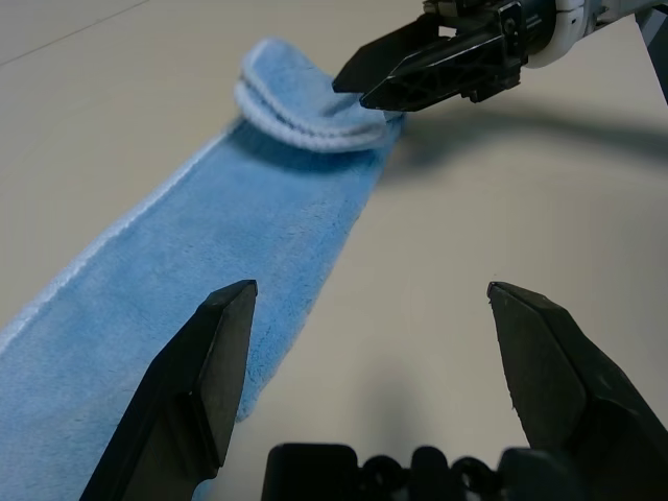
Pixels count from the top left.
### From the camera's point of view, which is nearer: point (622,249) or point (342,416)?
point (342,416)

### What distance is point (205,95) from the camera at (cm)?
about 30.6 cm

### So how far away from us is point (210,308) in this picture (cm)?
about 9.7 cm

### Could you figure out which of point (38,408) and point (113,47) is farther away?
point (113,47)

